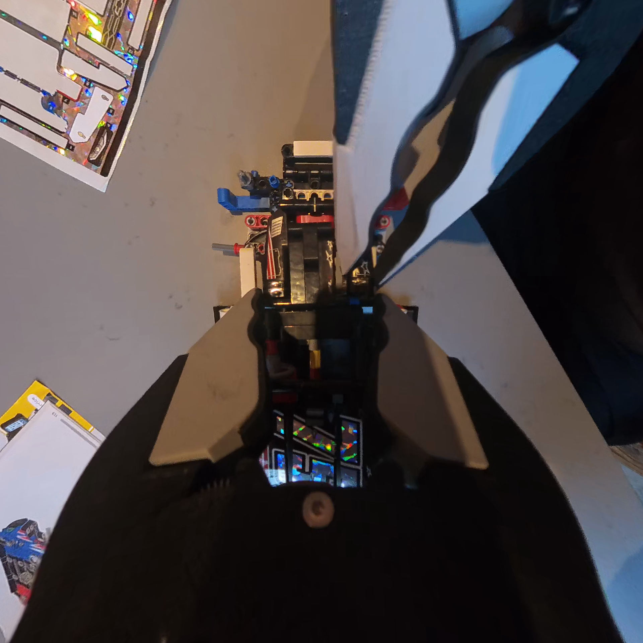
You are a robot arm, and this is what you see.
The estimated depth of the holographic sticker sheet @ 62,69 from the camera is 17.1 cm.
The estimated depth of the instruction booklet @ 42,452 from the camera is 21.4 cm.
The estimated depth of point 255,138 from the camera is 18.0 cm.
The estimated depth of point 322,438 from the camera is 13.6 cm.
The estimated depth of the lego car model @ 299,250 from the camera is 14.7 cm.
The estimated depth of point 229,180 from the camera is 18.4 cm.
